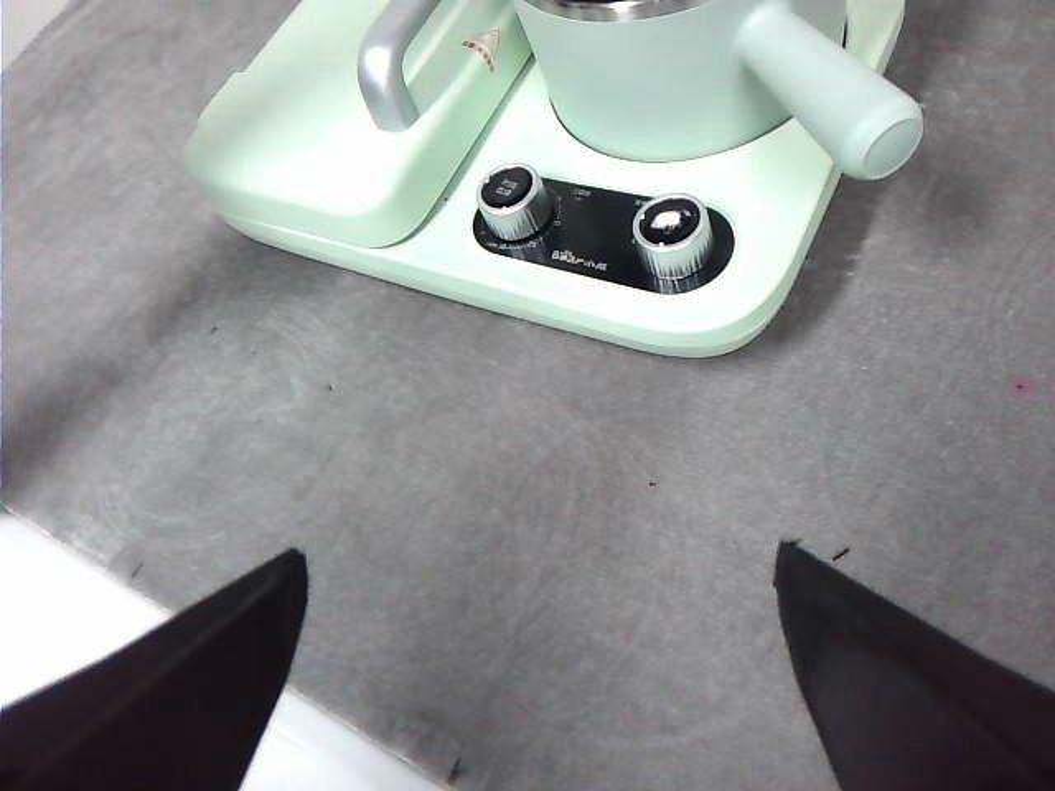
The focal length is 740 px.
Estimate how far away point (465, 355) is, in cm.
41.5
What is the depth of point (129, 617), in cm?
39.7
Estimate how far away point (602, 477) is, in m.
0.357
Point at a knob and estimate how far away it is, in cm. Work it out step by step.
Pixel: (515, 198)
Opposite edges: (498, 169), (531, 235)
Apparent size = sqrt((531 - 498)**2 + (235 - 169)**2) = 74 px
Physical size ~ 3.7 cm
Depth = focal length * physical size / apparent size = 740 * 3.7 / 74 = 37.0 cm
